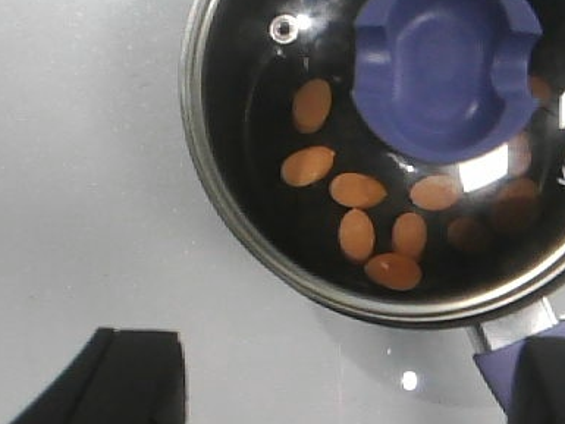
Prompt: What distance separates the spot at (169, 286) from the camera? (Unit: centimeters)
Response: 35.3 cm.

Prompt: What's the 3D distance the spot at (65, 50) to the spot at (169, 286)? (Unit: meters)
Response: 0.125 m.

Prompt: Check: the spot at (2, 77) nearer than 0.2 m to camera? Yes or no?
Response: No.

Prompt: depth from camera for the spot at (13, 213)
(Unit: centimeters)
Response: 36.0 cm.

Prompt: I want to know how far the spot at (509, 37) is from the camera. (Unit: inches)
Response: 8.4 in.

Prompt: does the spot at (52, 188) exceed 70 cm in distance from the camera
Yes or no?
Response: No.

